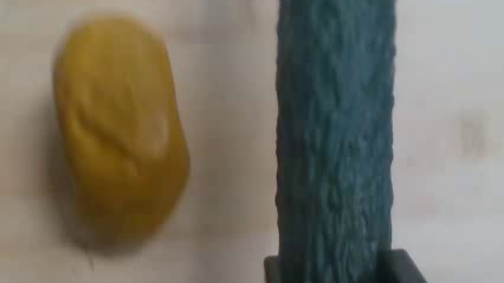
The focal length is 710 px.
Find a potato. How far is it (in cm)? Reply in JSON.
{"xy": [120, 129], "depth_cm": 27.7}
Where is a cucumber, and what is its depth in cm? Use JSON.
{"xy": [336, 129], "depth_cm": 17.1}
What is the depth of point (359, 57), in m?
0.17
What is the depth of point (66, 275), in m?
0.30
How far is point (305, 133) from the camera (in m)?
0.17
